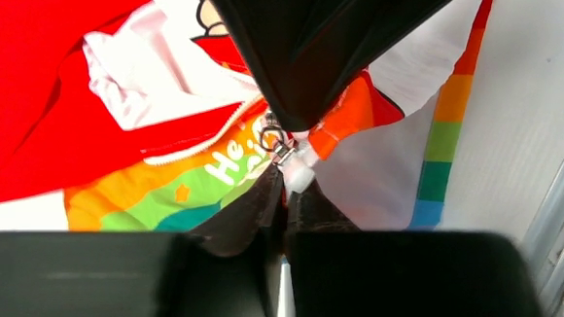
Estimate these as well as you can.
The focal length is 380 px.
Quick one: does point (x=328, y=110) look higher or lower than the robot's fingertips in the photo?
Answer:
higher
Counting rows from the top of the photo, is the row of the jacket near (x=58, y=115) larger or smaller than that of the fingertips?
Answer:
smaller
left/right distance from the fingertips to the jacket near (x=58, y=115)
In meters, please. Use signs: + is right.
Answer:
-0.233
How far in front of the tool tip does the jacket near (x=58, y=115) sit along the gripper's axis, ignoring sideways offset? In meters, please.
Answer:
0.158
